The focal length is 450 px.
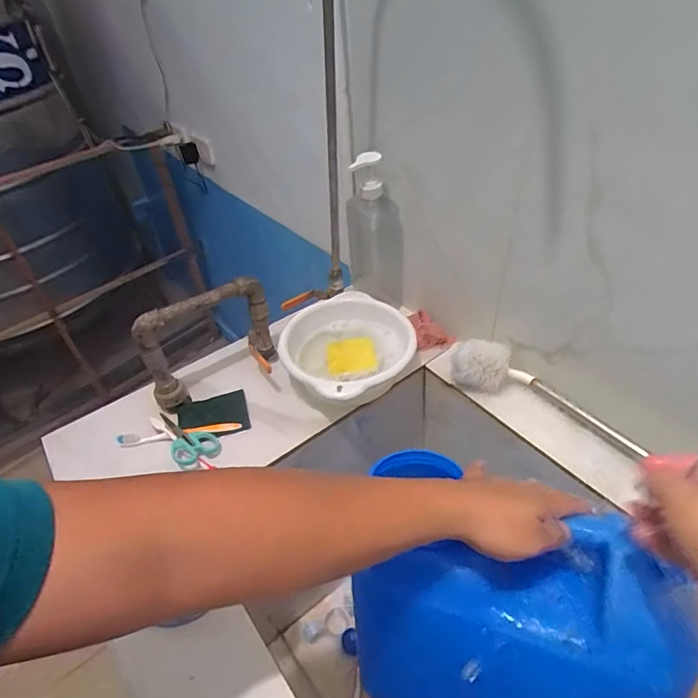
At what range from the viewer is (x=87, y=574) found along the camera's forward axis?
247mm

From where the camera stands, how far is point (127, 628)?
0.275 meters

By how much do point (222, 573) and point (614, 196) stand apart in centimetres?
50.5

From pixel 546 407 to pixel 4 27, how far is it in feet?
5.881

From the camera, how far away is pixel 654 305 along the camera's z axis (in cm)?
47.6

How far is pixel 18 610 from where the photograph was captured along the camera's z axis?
229mm

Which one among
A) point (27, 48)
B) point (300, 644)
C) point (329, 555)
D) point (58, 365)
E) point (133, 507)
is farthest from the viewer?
point (58, 365)

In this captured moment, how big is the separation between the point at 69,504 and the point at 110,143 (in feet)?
4.863

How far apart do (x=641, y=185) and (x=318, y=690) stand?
89.2 cm

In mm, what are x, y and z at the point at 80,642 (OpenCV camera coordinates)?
(-155, 170, 261)

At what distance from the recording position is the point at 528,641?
1.358ft

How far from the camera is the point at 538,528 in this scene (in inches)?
15.12

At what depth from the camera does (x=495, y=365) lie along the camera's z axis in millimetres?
659

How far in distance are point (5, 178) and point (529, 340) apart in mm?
1590

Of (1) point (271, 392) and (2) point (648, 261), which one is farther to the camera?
(1) point (271, 392)

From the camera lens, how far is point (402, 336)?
0.731 meters

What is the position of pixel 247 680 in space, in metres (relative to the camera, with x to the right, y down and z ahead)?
(-0.098, 0.321, 0.439)

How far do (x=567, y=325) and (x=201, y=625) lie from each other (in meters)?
0.561

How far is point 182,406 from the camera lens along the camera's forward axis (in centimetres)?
70.3

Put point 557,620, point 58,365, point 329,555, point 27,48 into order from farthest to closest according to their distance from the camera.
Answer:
point 58,365 > point 27,48 > point 557,620 > point 329,555

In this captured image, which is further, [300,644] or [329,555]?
[300,644]

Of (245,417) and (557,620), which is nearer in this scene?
(557,620)

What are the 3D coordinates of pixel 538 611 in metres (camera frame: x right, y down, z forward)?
(0.175, 0.242, 0.417)
